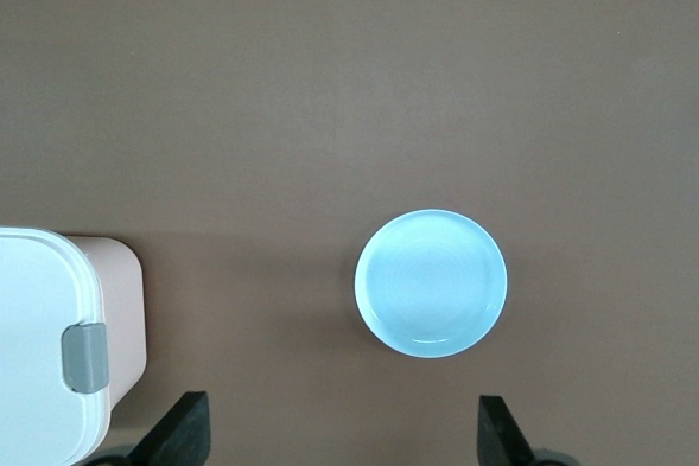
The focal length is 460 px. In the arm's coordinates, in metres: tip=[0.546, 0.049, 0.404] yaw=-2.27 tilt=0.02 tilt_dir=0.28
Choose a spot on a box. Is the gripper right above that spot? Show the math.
Box: pixel (48, 344)
Going straight down, the gripper lands at: (370, 253)
Error right in the picture: about -0.302 m
Error up in the picture: about -0.063 m
Picture right, in the arm's axes = (cos(yaw), sin(yaw)) = (cos(-2.27), sin(-2.27)) = (-0.644, -0.765)
Picture up, in the arm's axes = (-sin(yaw), cos(yaw)) = (0.765, -0.644)
Move = error right * picture right + error up * picture up = -0.302 * (-0.644, -0.765) + (-0.063) * (0.765, -0.644) = (0.146, 0.272) m
New position = tip + move = (0.546, 0.049) + (0.146, 0.272) = (0.692, 0.321) m
Length of the move = sqrt(0.146^2 + 0.272^2) = 0.309 m
Lined up (within 0.02 m)? 0.309 >= 0.02, so no
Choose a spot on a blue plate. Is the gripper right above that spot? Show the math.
Blue plate: pixel (430, 282)
Going straight down, the gripper lands at: (370, 253)
Error right in the picture: about 0.073 m
Error up in the picture: about -0.040 m
Picture right, in the arm's axes = (cos(yaw), sin(yaw)) = (cos(-2.27), sin(-2.27)) = (-0.644, -0.765)
Picture up, in the arm's axes = (-sin(yaw), cos(yaw)) = (0.765, -0.644)
Move = error right * picture right + error up * picture up = 0.073 * (-0.644, -0.765) + (-0.040) * (0.765, -0.644) = (-0.078, -0.030) m
New position = tip + move = (0.546, 0.049) + (-0.078, -0.030) = (0.468, 0.019) m
Length of the move = sqrt((-0.078)^2 + (-0.030)^2) = 0.084 m
Lined up (within 0.02 m)? 0.084 >= 0.02, so no
